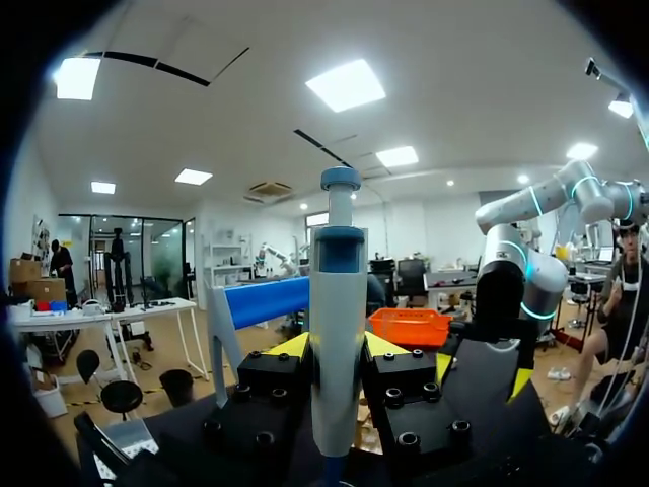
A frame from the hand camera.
Query: how far is it the spot at pixel x=402, y=160 to the spot at pixel x=189, y=268
Give it in meters. Number only.
Result: 5.77
Query: Looking from the camera, how much further away is the spot at pixel x=321, y=218 than the spot at pixel x=333, y=105? Give it in meters. Number only.
Result: 4.41
Query: does the camera sit more than 8 m from the spot at pixel x=407, y=196
Yes or no?
Result: No.
Query: How long would a straight line from the spot at pixel x=229, y=283 to the spot at pixel x=418, y=179 be? Give it in meters. Number only.
Result: 4.62
Query: am i right that the spot at pixel x=418, y=179 is further from camera than the spot at pixel x=402, y=160
Yes or no?
Result: Yes.
